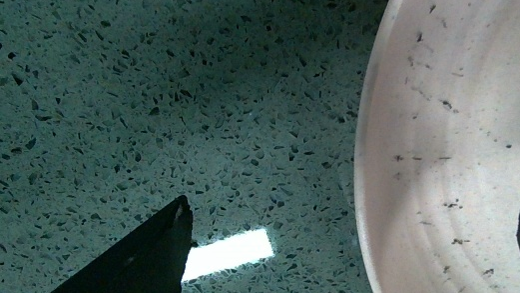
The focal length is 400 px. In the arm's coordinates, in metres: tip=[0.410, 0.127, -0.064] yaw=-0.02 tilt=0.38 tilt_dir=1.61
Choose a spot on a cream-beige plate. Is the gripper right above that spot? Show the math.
Cream-beige plate: pixel (500, 99)
Where the gripper would land: (354, 211)
Offset right in the image ≈ 0.045 m
Offset up in the image ≈ 0.029 m
Image right, in the arm's axes = (cos(yaw), sin(yaw)) = (cos(-0.02), sin(-0.02)) = (1.000, -0.020)
Image up, in the arm's axes = (-sin(yaw), cos(yaw)) = (0.020, 1.000)
Move = offset right · image right + offset up · image up = 0.045 · (1.000, -0.020) + 0.029 · (0.020, 1.000) = (0.046, 0.028) m
Target = tip + move = (0.410, 0.127) + (0.046, 0.028) = (0.456, 0.155) m
Length of the move = √(0.046² + 0.028²) = 0.054 m
Lined up (within 0.02 m)? 0.054 ≥ 0.02, so no
